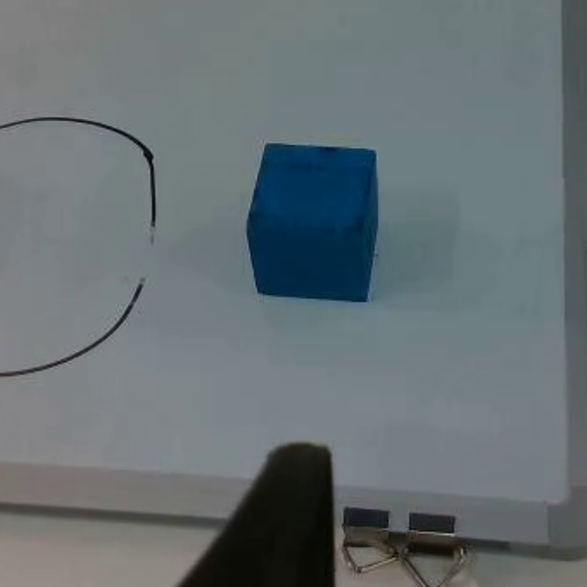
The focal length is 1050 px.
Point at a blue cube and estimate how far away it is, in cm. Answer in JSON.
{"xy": [313, 221], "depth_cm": 43.6}
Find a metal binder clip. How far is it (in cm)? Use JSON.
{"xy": [404, 558], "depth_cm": 39.7}
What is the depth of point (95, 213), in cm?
51.3
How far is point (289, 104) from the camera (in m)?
0.56
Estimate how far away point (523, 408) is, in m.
0.43
